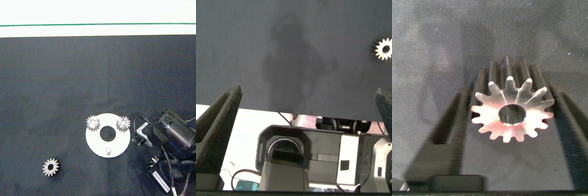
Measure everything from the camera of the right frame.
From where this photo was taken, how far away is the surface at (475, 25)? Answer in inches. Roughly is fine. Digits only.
4

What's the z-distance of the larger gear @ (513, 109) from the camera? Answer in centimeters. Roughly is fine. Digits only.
10

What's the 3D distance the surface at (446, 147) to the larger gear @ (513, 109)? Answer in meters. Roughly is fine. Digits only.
0.05

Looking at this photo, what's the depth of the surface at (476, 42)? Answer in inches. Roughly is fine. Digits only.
4

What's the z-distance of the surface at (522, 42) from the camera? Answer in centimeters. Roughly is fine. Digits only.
11

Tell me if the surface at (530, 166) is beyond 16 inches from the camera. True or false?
false

